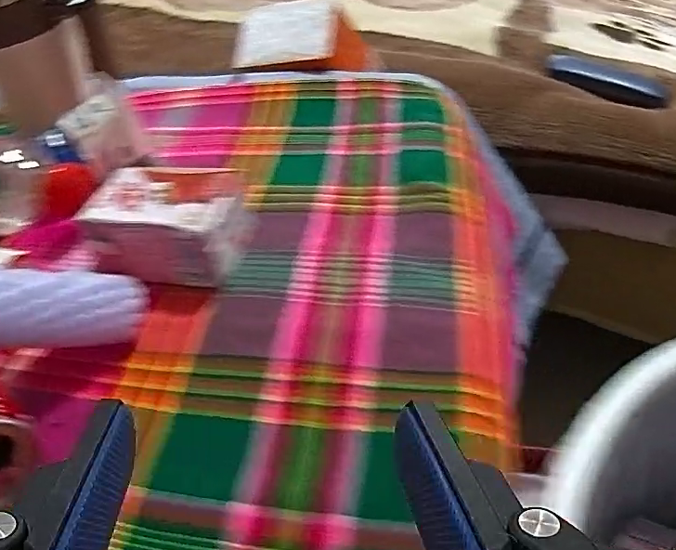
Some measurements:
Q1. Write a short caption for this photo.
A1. Gripper above a cluttered, colourful cloth

Q2. The point at <596, 46> is how far from the camera?
A2. Close to 26.8 in.

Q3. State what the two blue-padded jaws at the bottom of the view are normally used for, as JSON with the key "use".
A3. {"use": "gripping and holding objects"}

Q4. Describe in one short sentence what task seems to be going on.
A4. An open, empty gripper is moving over a cluttered surface, perhaps to pick something up or tidy.

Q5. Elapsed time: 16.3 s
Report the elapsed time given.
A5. 16.3 s

Q6. How far is the spot at <253, 291> from me, looking through this camera?
A6. 10.1 in, roughly.

